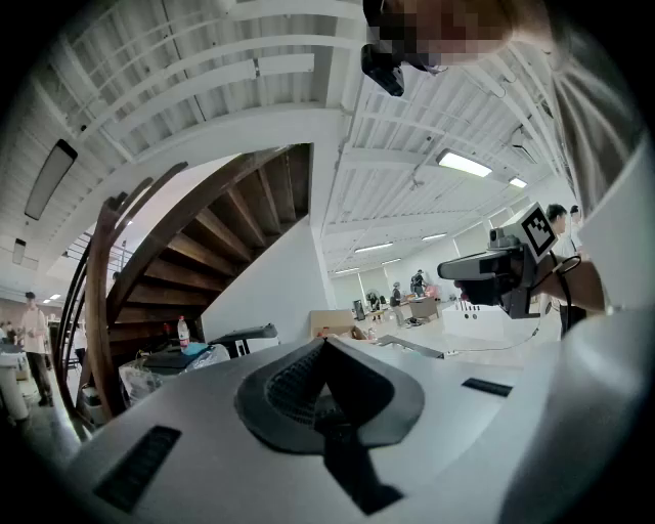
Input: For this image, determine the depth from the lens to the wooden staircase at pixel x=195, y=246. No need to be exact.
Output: Roughly 4 ft.
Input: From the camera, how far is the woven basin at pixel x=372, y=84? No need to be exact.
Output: I can't answer that: there isn't a woven basin in the photo.
